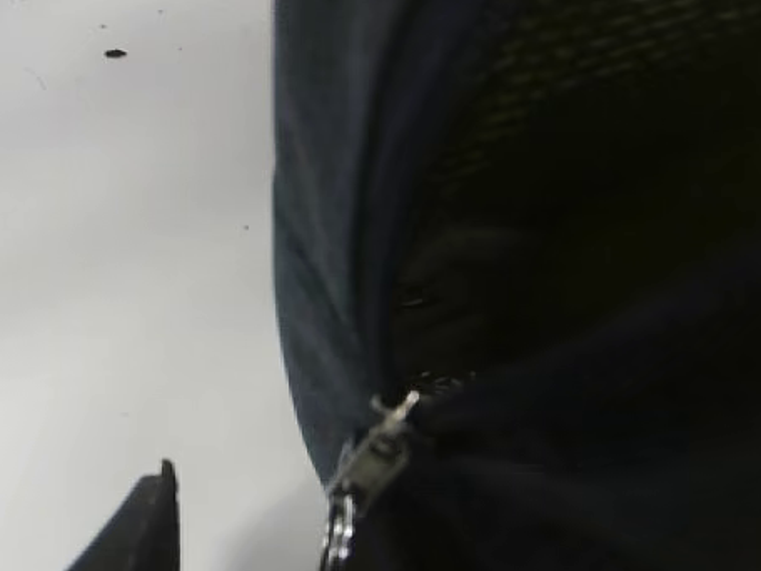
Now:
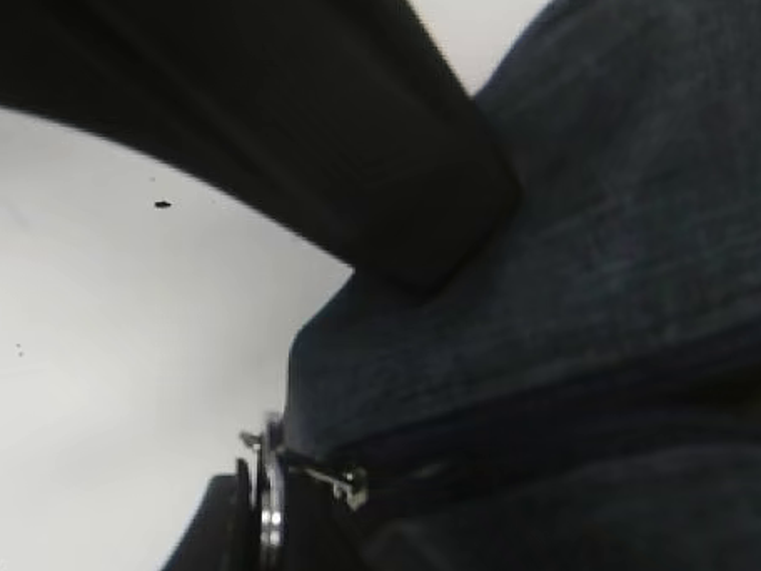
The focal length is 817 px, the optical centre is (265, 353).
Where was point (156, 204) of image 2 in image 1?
[106, 53]
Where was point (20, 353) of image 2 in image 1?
out of view
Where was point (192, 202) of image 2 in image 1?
[149, 45]
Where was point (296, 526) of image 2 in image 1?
on the gripper
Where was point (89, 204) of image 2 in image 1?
[16, 53]
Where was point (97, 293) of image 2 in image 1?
[26, 154]
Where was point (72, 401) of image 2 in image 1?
out of view
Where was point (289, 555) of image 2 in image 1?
on the gripper
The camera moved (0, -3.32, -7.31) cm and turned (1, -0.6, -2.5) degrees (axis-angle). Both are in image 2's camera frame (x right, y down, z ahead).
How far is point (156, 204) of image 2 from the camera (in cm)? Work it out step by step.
Same point in image 1: (106, 53)
Lens distortion: small
Corrected for the turn = (106, 53) rotated by (-1, 0.6, 2.5) degrees = (129, 63)
Disparity in y = 63 − 204 = -141 px
Pixels from centre = 63 − 353 = -290 px
Depth = (focal length × move down − pixels from centre × move ahead) ÷ disparity = (817 × (-3.32) − (-290) × (-7.31)) ÷ (-141) = (-2712.44 − 2119.9) ÷ (-141) = -4832.34 ÷ (-141) = 34.3 cm
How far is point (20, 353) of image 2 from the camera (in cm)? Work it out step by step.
Same point in image 1: out of view, so can't triangulate
Depth ≈ 29.7 cm
